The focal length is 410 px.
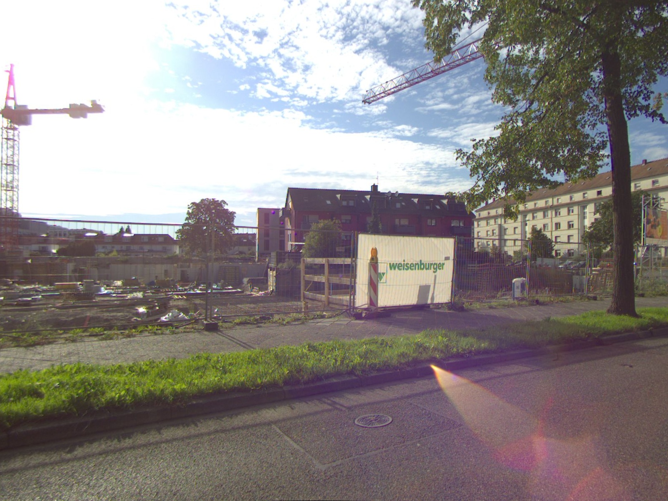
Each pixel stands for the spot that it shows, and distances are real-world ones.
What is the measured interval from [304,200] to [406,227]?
18589 millimetres

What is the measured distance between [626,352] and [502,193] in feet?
14.8

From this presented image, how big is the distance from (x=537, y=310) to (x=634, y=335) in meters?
2.63

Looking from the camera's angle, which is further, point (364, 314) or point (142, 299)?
point (142, 299)

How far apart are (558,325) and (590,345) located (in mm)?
823

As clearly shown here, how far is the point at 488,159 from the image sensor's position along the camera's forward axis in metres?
10.6

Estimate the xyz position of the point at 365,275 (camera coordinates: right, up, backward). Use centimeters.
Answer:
(79, -59, -1014)

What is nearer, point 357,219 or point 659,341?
point 659,341

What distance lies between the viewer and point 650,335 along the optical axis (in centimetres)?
895

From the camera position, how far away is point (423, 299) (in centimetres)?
1118

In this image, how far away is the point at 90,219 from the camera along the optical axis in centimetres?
696

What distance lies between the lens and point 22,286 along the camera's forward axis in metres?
44.1

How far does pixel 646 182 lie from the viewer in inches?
2989

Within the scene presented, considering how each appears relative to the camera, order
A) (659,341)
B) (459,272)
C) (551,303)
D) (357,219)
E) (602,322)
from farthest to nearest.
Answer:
(357,219) → (459,272) → (551,303) → (602,322) → (659,341)

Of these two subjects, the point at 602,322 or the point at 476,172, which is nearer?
the point at 602,322

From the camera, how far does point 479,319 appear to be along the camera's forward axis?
939 cm

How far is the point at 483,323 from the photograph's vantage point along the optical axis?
28.4 ft

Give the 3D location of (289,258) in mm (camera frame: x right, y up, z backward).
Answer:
(-5283, -871, -48452)

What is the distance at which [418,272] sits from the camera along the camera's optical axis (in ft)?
35.8

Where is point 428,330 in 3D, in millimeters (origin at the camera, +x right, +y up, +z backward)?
(1748, -1409, -7629)

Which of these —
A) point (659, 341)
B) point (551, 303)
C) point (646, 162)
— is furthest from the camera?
point (646, 162)

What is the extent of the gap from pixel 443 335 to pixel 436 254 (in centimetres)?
434

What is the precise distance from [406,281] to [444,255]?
155 centimetres
